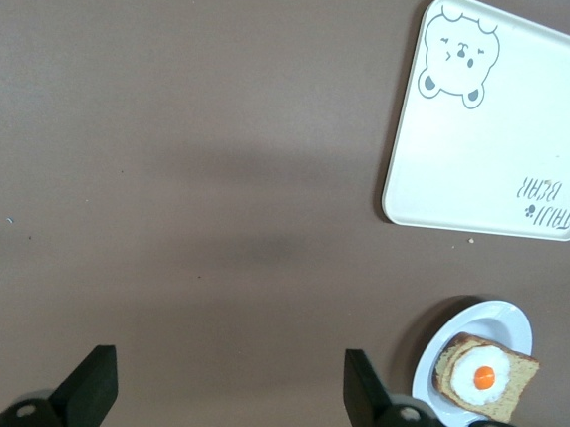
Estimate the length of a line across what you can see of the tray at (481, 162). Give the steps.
Real size ≈ 27.5 cm
Edge pixels: (475, 231), (497, 9)
Size in the image = sqrt((497 - 475)^2 + (231 - 9)^2) = 223 px
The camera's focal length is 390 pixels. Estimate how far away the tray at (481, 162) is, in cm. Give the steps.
Distance = focal length * real size / size in the image = 390 * 27.5 / 223 = 48.1 cm
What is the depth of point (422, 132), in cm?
46.5
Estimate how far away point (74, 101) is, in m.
0.344
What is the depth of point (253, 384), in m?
0.481
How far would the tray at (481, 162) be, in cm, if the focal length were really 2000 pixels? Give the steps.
Distance = focal length * real size / size in the image = 2000 * 27.5 / 223 = 246.6 cm
